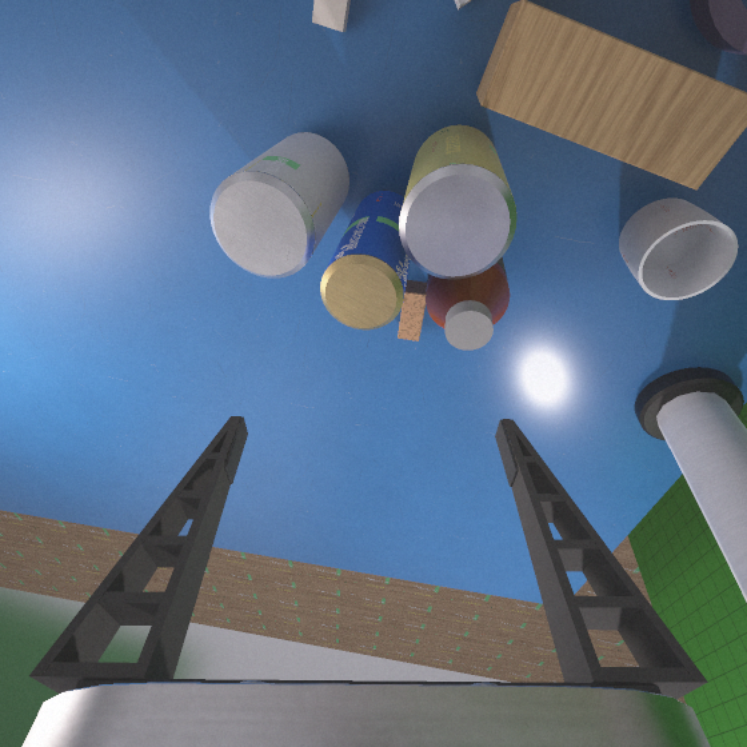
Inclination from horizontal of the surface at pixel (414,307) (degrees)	0 degrees
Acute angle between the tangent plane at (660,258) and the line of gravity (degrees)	90 degrees
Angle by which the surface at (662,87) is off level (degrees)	0 degrees
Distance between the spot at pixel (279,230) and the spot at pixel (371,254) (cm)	5.8 centimeters
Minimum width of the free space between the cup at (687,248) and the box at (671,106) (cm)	2.4 centimeters
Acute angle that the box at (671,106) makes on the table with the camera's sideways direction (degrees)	17 degrees
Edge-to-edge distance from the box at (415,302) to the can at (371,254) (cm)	3.1 centimeters
